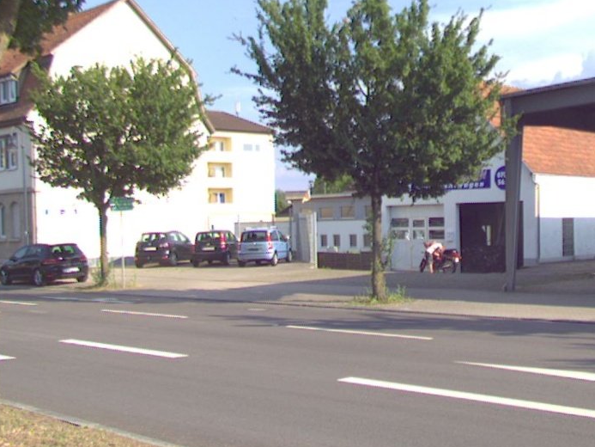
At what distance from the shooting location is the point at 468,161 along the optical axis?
18857 mm

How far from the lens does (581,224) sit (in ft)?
113

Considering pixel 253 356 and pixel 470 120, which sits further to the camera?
pixel 470 120

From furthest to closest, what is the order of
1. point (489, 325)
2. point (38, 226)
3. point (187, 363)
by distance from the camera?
point (38, 226) > point (489, 325) > point (187, 363)

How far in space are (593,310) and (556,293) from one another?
3880 millimetres

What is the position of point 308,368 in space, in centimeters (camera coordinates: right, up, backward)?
(16, -166, -1014)

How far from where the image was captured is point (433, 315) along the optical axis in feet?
55.9

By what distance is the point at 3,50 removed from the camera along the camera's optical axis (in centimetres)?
535

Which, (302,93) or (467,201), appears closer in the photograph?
(302,93)

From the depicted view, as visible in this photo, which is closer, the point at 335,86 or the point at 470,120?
the point at 470,120

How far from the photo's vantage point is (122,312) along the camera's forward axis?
19.6 metres

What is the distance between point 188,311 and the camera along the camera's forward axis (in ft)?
64.5

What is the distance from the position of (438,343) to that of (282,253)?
24309mm

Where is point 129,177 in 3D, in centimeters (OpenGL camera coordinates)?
(-523, 141, -2777)

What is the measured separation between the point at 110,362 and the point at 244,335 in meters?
3.33

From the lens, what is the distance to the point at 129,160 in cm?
2635

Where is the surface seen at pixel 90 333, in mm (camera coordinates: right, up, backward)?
(-3481, -1812, -14977)

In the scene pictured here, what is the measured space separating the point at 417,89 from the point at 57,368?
33.8ft

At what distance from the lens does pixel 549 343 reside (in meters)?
12.0

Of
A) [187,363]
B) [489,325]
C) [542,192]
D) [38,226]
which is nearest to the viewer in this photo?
[187,363]

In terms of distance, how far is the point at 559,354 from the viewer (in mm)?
10720

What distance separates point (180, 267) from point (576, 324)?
27.3 metres

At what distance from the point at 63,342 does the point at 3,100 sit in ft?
97.8
